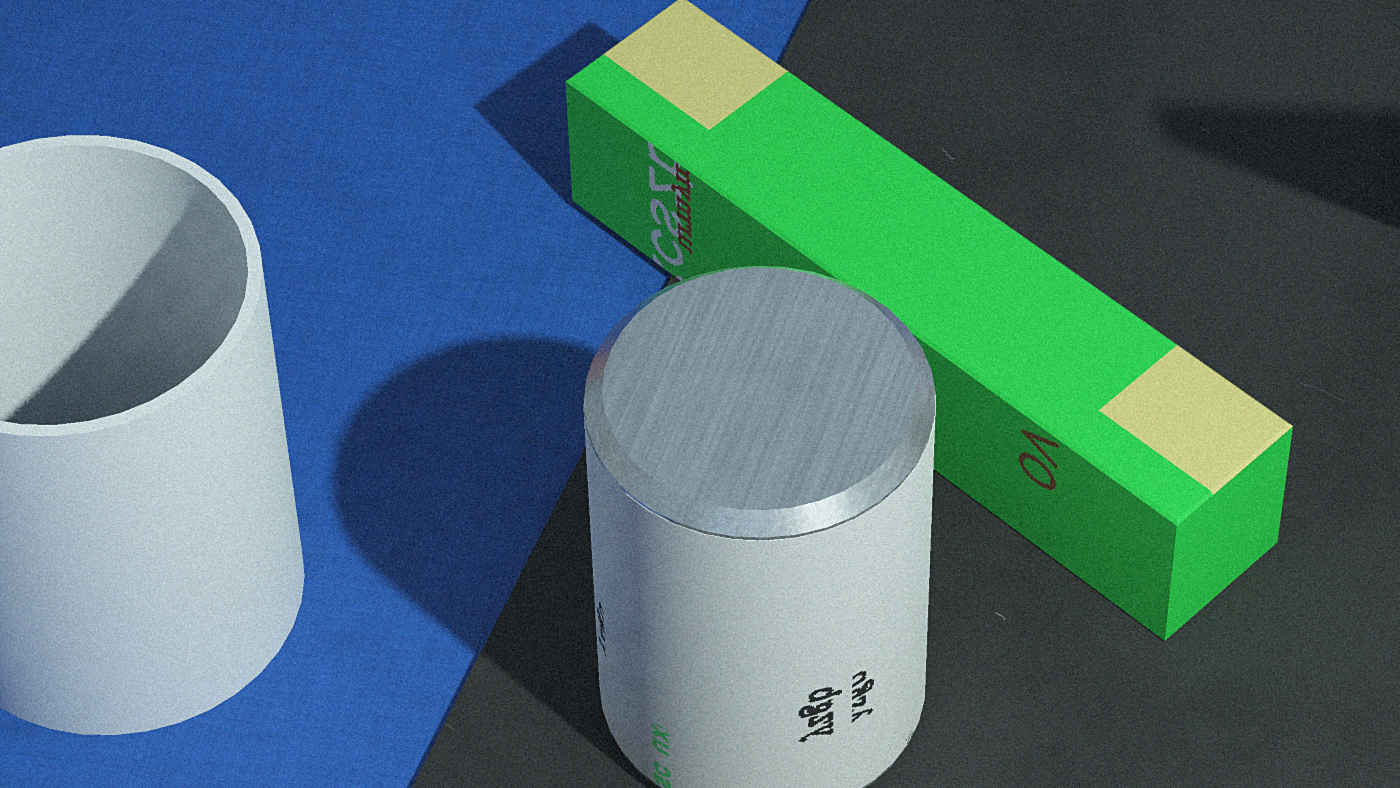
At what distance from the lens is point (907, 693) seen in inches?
39.39

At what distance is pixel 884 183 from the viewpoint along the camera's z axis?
3.514ft

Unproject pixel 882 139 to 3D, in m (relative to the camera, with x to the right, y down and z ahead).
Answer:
(0.044, -0.061, 1.080)

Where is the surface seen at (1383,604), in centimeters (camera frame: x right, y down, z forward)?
(15.8, 4.9, 104.5)

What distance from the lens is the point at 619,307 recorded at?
1.111 metres

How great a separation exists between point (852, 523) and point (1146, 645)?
0.133 m

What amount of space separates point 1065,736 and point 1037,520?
5.5cm

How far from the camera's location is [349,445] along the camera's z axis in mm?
1084

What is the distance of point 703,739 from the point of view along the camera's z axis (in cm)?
98.6

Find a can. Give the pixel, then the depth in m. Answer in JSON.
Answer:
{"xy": [761, 531], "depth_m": 0.927}

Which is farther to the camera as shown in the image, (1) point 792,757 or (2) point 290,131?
(2) point 290,131

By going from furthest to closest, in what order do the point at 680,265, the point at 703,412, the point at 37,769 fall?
the point at 680,265 → the point at 37,769 → the point at 703,412

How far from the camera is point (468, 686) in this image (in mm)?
1035

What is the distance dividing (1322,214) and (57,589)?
33.5 cm

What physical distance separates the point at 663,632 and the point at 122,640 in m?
0.128

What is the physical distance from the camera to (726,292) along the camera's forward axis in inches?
37.95

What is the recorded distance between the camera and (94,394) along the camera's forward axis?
1.066 meters

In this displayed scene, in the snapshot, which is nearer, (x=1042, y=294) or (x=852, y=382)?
(x=852, y=382)
